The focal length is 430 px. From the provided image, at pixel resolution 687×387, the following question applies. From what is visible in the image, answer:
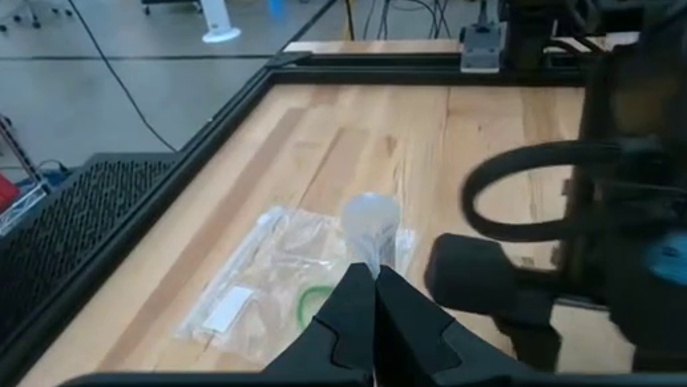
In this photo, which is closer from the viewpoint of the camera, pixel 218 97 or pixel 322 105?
pixel 322 105

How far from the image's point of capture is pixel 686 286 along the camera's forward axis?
0.155 meters

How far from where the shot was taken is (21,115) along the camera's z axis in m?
2.687

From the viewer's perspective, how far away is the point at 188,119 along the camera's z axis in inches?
93.11

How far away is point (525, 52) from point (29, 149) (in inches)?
102.28

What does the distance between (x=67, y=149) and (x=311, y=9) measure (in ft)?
7.776

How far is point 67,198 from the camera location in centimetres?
76.1

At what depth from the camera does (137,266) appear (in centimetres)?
39.2

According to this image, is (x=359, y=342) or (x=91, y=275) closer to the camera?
(x=359, y=342)

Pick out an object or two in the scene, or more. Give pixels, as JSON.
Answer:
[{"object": "green band", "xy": [318, 299]}]

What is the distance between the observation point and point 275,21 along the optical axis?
11.888 ft

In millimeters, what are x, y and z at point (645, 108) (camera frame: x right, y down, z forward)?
(112, -31, 163)

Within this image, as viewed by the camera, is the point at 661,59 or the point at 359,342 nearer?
the point at 359,342

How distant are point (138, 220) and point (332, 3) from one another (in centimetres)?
385.3

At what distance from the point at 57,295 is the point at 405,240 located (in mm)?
301

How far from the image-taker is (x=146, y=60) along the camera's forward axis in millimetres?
3245

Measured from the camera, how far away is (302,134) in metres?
0.552

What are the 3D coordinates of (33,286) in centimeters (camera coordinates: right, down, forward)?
(-43.7, 13.1, 58.6)
